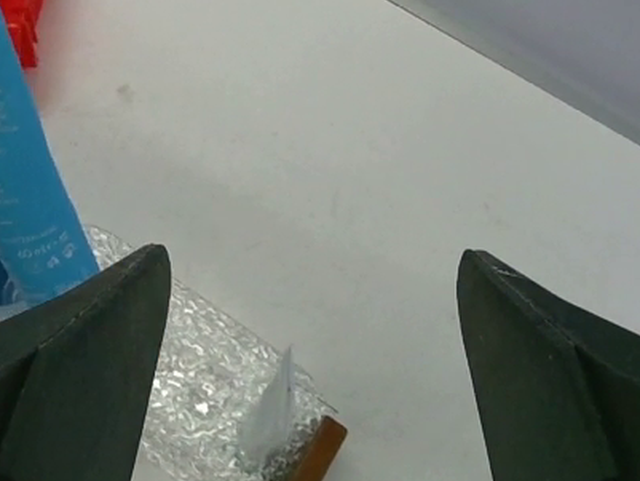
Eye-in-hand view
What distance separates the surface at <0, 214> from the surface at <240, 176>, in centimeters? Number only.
35.6
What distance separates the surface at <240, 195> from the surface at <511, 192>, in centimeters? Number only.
26.4
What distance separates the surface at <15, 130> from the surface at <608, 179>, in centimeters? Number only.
59.8
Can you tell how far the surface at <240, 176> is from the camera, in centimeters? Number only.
55.8
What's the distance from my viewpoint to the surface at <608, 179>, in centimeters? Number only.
64.1
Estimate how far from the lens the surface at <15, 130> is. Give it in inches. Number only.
7.5
